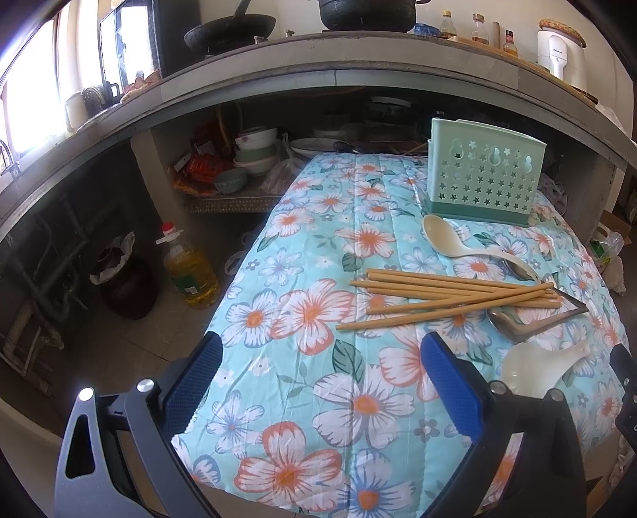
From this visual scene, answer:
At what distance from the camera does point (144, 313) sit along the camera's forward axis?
822 millimetres

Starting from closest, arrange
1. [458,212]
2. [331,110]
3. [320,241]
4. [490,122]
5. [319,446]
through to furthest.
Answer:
[319,446], [320,241], [458,212], [490,122], [331,110]

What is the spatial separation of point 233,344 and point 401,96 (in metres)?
0.90

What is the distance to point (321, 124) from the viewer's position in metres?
0.80

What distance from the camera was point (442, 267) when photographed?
244 millimetres

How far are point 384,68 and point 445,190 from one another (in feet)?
0.86

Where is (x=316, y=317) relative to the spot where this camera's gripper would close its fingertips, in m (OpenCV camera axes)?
(-0.002, 0.008, 0.078)

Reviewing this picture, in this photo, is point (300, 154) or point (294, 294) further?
point (300, 154)

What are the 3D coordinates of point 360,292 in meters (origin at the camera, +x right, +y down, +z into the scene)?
(0.038, 0.022, 0.226)

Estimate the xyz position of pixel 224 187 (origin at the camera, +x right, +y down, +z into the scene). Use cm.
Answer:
(-29.4, -25.3, 69.4)

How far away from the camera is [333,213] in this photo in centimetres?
32.7

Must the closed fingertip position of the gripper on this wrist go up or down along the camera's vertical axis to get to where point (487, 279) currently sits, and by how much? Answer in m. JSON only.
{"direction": "up", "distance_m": 0.022}

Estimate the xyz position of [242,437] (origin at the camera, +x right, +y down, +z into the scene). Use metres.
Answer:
(-0.053, 0.118, 0.136)

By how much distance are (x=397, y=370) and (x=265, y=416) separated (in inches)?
3.94

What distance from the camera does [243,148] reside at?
72.1 cm

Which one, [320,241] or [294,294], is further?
[320,241]

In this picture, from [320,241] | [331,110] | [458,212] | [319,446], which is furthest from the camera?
[331,110]

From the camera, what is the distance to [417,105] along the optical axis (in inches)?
27.46

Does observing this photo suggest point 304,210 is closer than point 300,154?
Yes

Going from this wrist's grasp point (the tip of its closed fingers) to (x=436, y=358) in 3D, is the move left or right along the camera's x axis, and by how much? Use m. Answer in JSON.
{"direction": "right", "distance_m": 0.051}

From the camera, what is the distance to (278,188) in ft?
2.20

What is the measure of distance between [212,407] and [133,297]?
871 mm

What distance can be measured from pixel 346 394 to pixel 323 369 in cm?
2.6

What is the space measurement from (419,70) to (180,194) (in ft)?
2.54

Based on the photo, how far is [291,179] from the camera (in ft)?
2.18

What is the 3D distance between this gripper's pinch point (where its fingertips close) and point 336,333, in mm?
67

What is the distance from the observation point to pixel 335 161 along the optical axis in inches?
18.57
